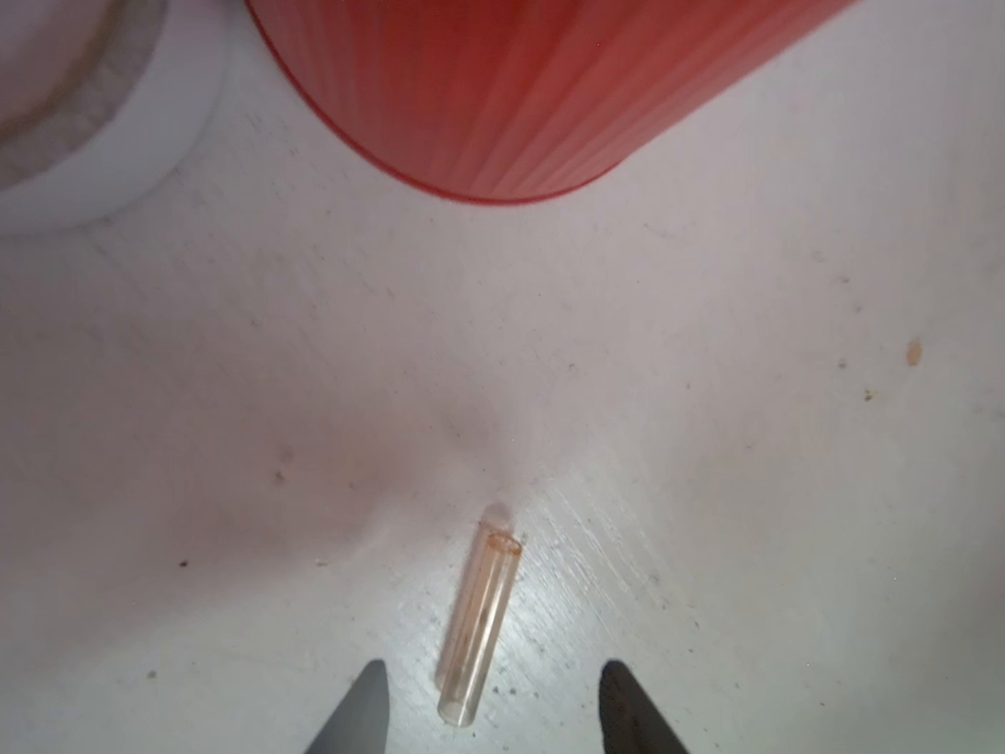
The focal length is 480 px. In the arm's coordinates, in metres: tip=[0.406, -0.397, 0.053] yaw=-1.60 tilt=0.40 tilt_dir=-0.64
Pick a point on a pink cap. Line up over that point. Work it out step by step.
Pink cap: at (476, 623)
Going straight down, the gripper lands at: (464, 603)
Gap right in the picture ≈ 0.003 m
Gap up in the picture ≈ -0.006 m
Picture right, in the arm's axes = (cos(yaw), sin(yaw)) = (cos(-1.60), sin(-1.60)) = (-0.029, -1.000)
Picture up, in the arm's axes = (-sin(yaw), cos(yaw)) = (1.000, -0.029)
Move = gap right × picture right + gap up × picture up = 0.003 × (-0.029, -1.000) + (-0.006) × (1.000, -0.029) = (-0.006, -0.003) m
Target = tip + move = (0.406, -0.397) + (-0.006, -0.003) = (0.400, -0.400) m
Distance to move = √((-0.006)² + (-0.003)²) = 0.007 m
Lined up to begin with (within 0.02 m)? 0.007 < 0.02, so yes
